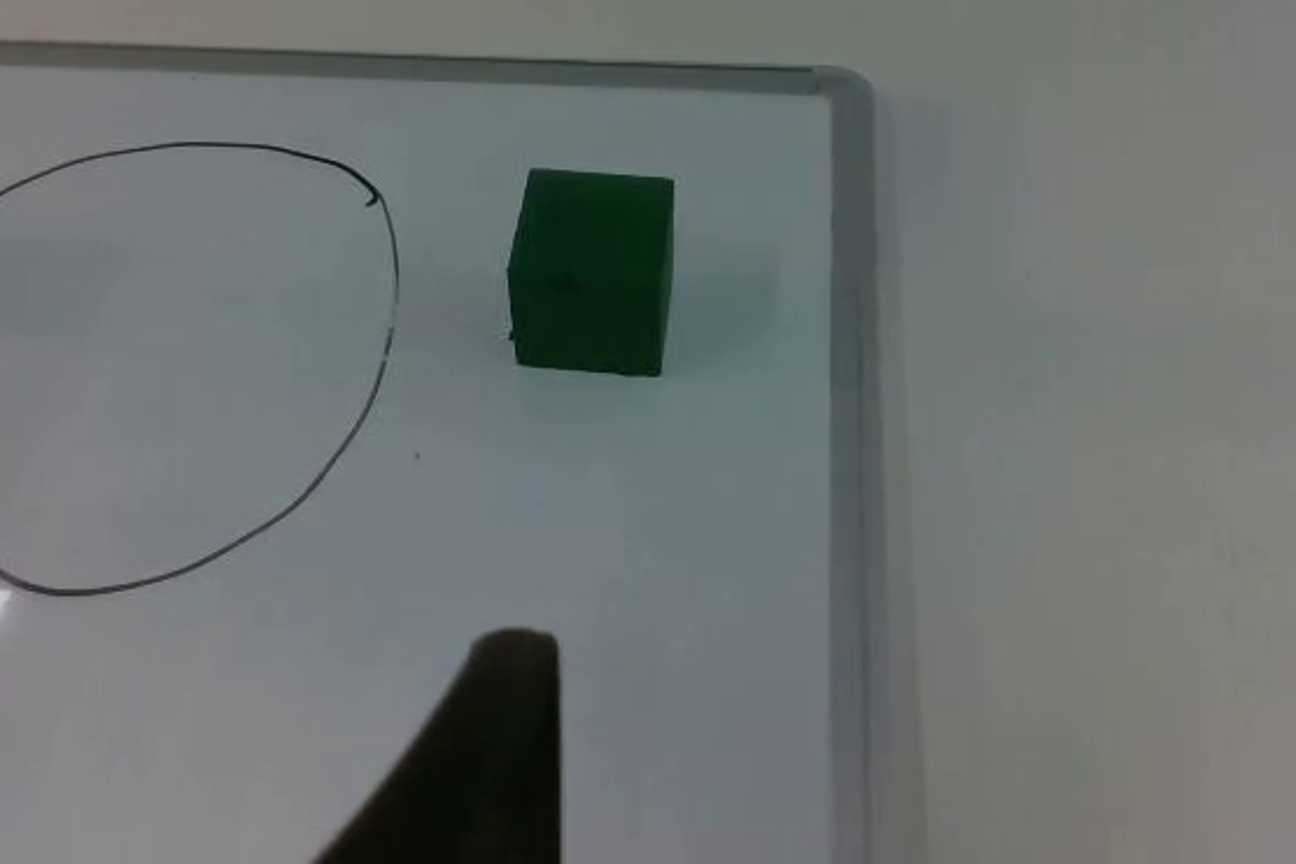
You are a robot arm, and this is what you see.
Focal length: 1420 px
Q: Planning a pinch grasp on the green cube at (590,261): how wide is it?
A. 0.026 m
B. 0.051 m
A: B
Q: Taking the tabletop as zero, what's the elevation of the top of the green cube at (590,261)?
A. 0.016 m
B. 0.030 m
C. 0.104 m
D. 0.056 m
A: D
